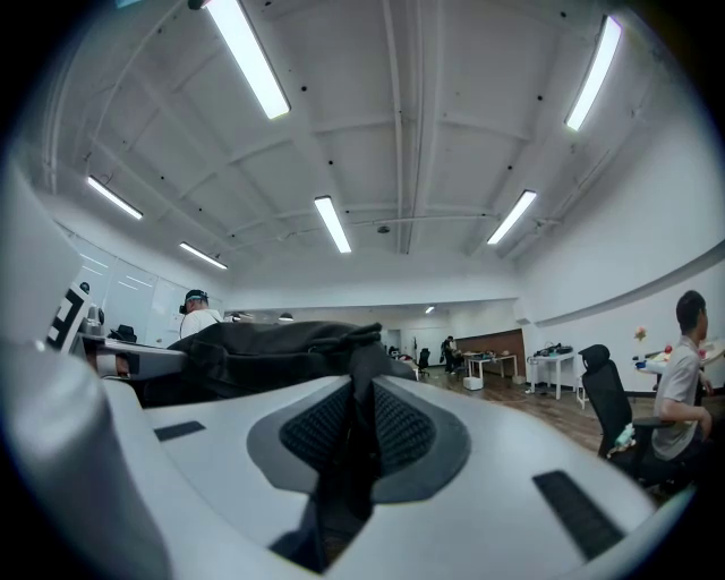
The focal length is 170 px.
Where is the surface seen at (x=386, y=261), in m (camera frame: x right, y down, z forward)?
(0.521, -0.779, 4.195)

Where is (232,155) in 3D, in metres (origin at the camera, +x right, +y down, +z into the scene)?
(-2.031, -2.084, 1.778)

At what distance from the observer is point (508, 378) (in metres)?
4.06

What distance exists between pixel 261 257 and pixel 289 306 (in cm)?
200.8

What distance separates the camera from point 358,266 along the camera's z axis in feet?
13.94

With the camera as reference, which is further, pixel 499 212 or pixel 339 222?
pixel 499 212

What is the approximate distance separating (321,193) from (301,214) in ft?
2.32

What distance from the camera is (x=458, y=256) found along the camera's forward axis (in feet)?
13.11

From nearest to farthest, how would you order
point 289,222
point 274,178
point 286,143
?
point 286,143, point 274,178, point 289,222

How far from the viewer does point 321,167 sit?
7.153 ft

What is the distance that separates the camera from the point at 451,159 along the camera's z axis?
1.90m

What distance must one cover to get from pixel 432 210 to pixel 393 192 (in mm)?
825

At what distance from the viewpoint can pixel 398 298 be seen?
3882mm

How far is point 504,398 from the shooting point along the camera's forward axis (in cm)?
269.9

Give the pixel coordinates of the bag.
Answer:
[273, 346]

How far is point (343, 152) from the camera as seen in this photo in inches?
78.28

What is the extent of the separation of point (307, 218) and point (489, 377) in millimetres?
7176

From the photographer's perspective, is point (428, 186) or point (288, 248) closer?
point (428, 186)
